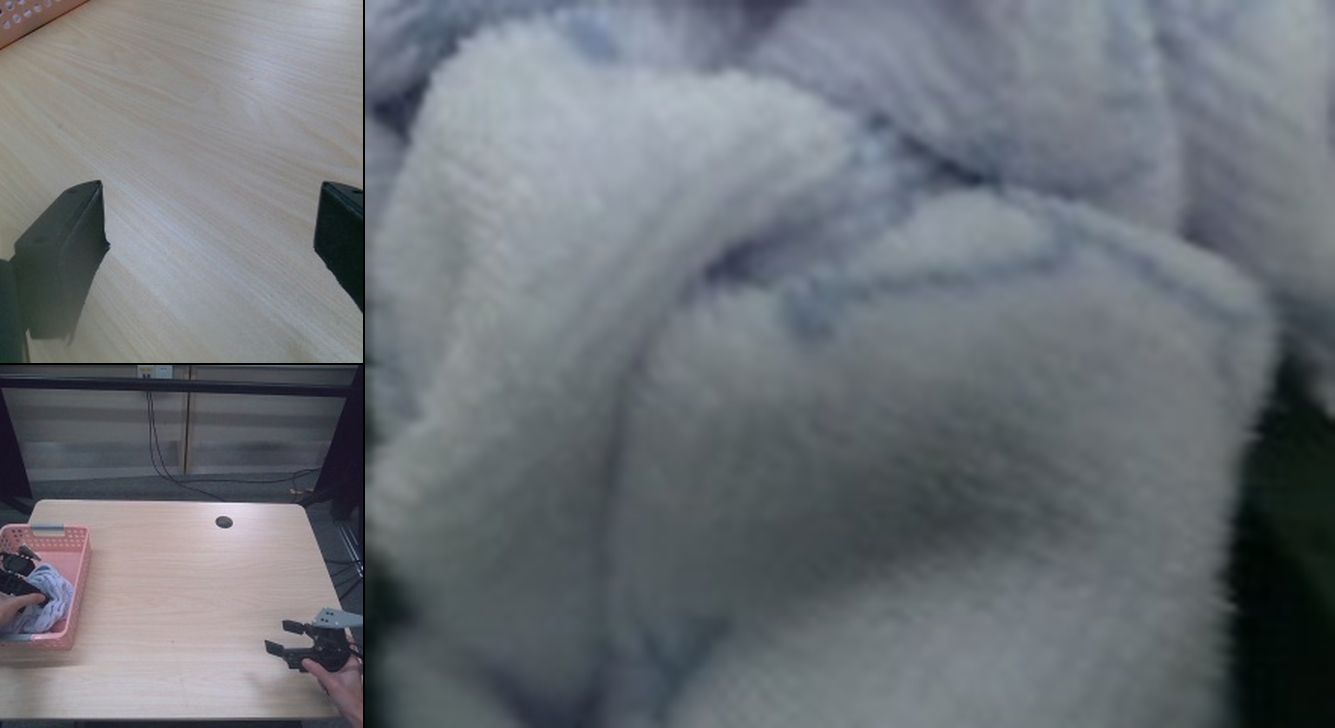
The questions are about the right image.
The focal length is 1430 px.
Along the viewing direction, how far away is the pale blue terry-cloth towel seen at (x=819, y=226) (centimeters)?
7.0
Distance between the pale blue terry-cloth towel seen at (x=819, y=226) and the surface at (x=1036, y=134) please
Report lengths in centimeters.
1.1
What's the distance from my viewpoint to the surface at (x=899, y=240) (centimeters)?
7.0
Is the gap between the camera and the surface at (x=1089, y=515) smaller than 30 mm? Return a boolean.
false
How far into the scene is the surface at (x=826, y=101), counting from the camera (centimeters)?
7.2
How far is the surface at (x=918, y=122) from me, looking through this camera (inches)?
2.8
